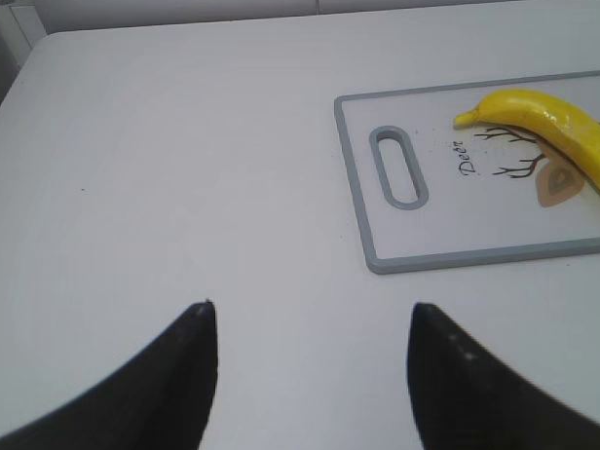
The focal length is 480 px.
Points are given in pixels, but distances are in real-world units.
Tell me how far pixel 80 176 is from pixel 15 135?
113mm

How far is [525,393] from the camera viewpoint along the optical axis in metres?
0.08

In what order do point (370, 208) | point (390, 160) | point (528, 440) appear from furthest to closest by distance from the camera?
point (390, 160) > point (370, 208) > point (528, 440)

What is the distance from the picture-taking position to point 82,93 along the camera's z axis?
566mm

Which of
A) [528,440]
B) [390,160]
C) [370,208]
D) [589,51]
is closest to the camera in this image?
[528,440]

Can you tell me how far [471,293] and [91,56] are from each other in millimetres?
543

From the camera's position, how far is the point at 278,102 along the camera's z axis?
0.54m

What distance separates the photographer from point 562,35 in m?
0.59

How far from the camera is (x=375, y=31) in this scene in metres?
0.62

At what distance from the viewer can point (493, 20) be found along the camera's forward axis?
0.62m

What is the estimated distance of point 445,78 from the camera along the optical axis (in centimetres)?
54.7

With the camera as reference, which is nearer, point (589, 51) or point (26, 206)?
point (26, 206)

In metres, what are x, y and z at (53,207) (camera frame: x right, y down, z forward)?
(-0.233, -0.016, 0.455)

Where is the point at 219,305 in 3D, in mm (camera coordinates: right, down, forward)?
(-64, 64, 381)

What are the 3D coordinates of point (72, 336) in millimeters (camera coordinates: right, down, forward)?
(-174, 85, 371)

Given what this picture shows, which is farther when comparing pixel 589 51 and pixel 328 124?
pixel 589 51

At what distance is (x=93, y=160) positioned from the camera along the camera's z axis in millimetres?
494

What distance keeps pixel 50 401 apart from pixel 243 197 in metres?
0.22

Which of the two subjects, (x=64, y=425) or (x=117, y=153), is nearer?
(x=64, y=425)

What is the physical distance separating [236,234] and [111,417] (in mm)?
354

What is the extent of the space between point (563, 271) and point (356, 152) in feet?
0.69

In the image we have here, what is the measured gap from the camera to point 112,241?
1.399 ft

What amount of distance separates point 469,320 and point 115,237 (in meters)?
0.31
